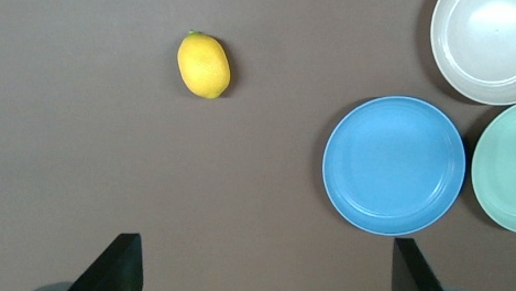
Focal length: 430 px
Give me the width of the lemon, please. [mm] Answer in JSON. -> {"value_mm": 62}
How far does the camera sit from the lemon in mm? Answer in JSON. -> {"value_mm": 535}
